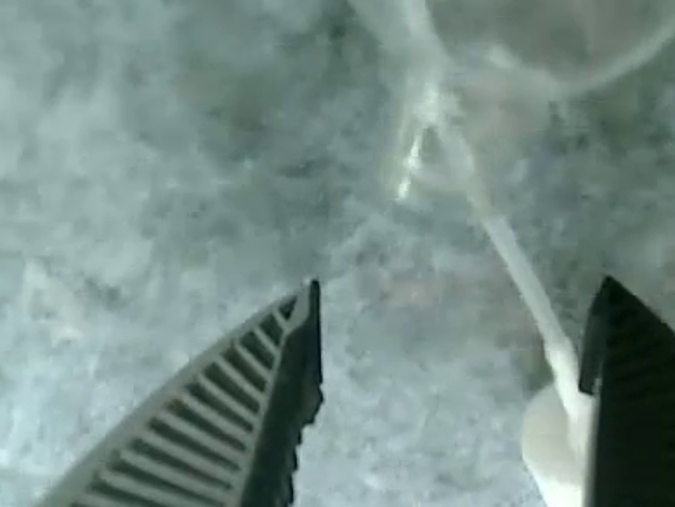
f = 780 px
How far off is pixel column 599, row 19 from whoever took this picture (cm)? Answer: The z-distance from the camera to pixel column 599, row 19 is 10.7 centimeters.
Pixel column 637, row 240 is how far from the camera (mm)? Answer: Along the camera's viewing axis, pixel column 637, row 240 is 124 millimeters out.
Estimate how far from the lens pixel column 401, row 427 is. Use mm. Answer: Looking through the camera, pixel column 401, row 427 is about 144 millimeters away.
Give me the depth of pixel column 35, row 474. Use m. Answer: Pixel column 35, row 474 lies at roughly 0.152 meters from the camera.
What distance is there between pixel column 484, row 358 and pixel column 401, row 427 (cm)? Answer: Going straight from pixel column 484, row 358 to pixel column 401, row 427 covers 2.1 centimeters.
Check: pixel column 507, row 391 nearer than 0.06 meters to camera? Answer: Nope
